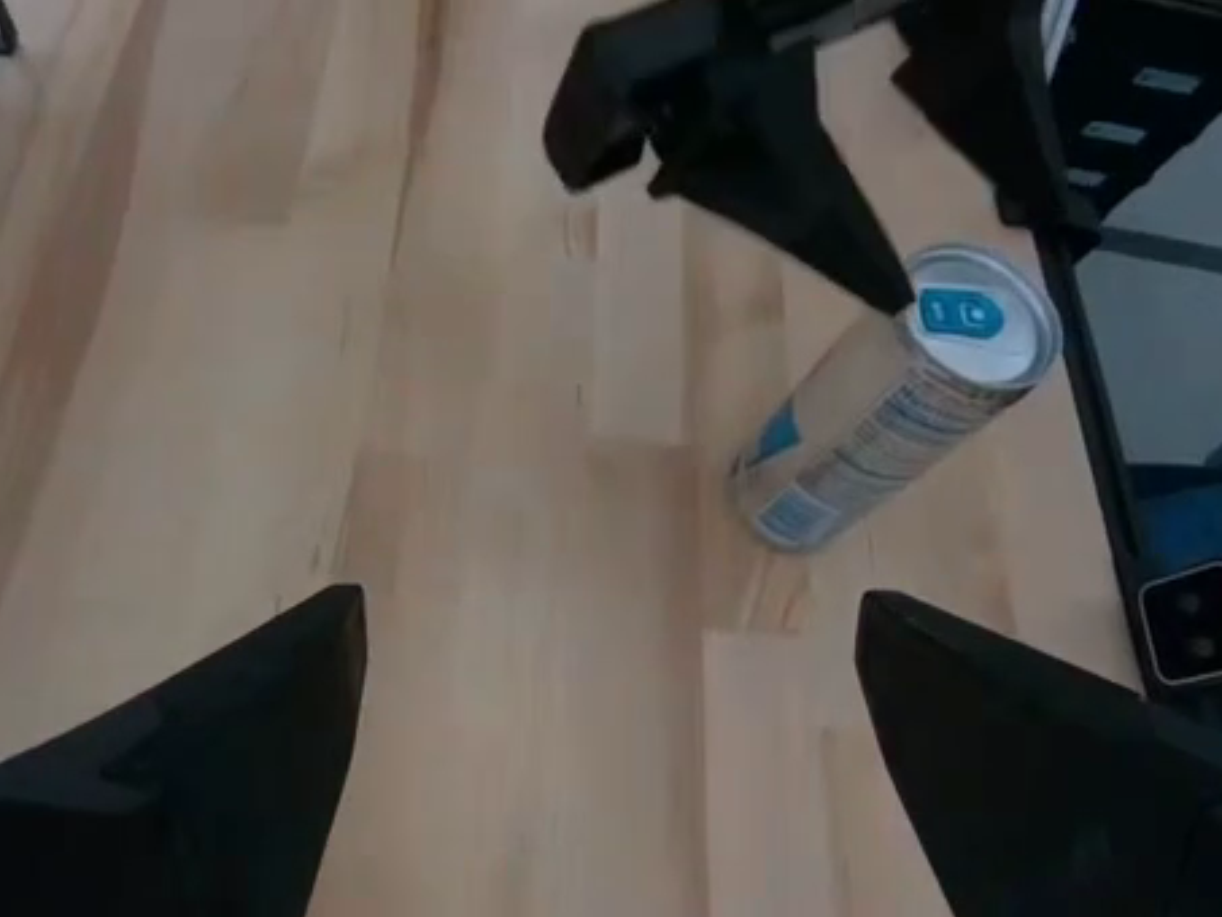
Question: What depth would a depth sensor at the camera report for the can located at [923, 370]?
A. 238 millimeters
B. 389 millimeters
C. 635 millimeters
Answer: A. 238 millimeters

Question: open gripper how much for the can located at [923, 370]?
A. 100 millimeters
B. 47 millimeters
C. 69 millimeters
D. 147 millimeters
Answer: B. 47 millimeters

